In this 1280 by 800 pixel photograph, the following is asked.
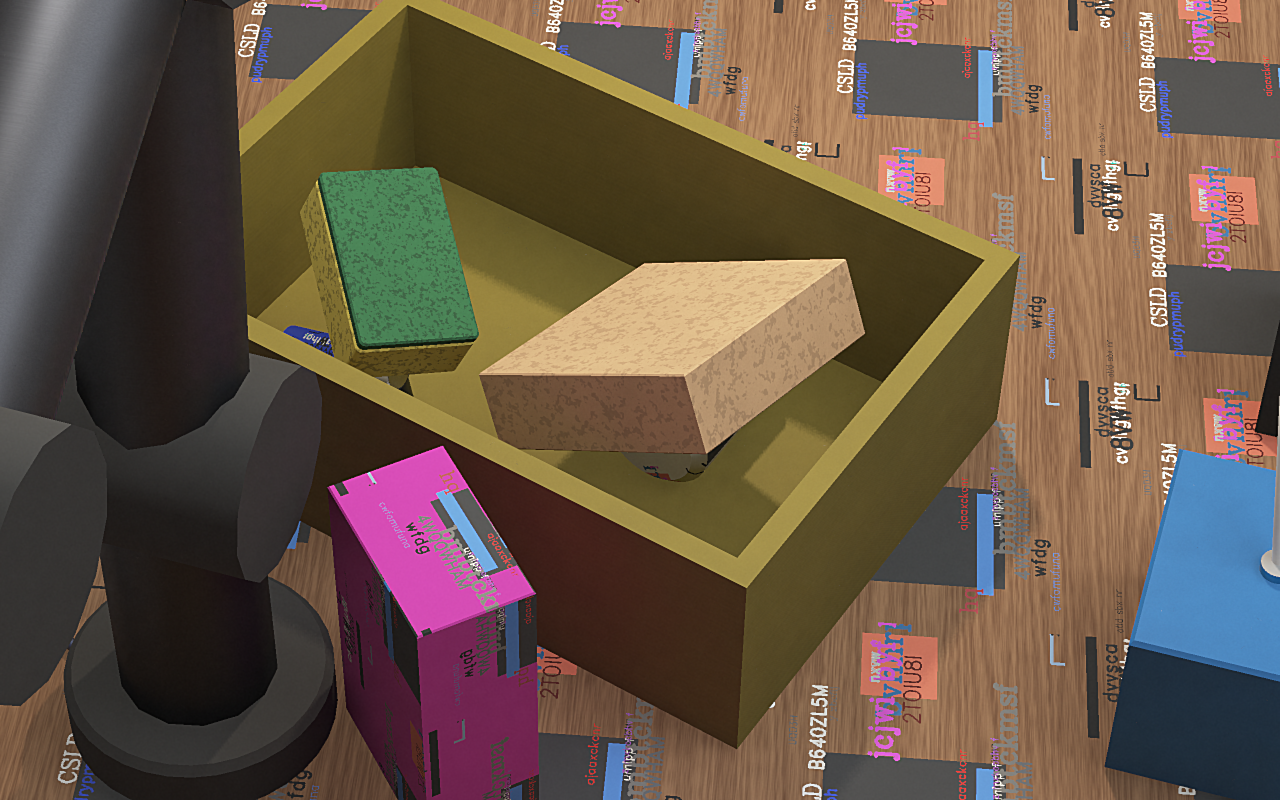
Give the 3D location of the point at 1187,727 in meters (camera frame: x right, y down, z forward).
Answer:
(0.254, 0.152, 1.476)

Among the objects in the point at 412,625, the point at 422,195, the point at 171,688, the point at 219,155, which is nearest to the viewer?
the point at 219,155

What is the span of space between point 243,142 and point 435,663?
37.5cm

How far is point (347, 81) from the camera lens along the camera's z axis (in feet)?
5.546

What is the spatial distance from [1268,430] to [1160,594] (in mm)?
227

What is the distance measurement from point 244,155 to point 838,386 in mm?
334

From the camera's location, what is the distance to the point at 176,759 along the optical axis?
4.821 ft

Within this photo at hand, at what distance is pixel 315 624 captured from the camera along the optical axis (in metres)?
1.526

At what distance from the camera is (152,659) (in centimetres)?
145.1

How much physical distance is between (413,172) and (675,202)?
0.498 feet

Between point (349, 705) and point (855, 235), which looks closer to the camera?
point (349, 705)

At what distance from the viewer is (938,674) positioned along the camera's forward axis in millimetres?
1555

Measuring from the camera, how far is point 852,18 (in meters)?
1.896

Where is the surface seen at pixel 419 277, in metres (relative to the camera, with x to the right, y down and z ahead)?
(-0.111, -0.061, 1.593)

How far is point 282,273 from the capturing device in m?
1.716

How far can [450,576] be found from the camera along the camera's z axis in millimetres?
1382

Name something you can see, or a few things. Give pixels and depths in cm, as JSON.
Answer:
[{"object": "sponge", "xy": [389, 271], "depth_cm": 158.8}]

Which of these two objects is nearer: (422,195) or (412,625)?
(412,625)
